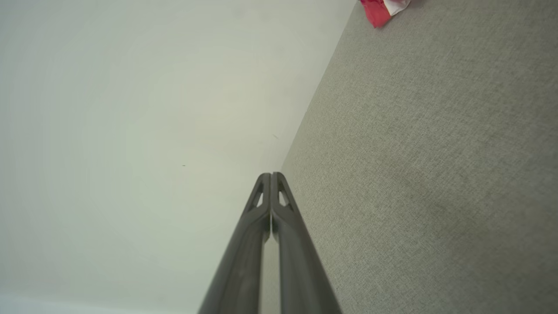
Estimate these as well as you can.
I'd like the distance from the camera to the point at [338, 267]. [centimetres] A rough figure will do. The camera is 22 centimetres from the point at [338, 267].
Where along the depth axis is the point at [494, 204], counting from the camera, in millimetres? Its depth is about 120 millimetres.
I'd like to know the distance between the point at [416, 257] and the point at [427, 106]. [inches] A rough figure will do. Straight line: 5 inches.
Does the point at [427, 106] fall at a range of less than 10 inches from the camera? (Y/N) Y
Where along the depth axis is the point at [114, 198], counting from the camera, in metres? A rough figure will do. The camera is 0.60 metres from the point at [114, 198].
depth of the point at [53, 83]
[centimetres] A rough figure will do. I'd say 45 centimetres.
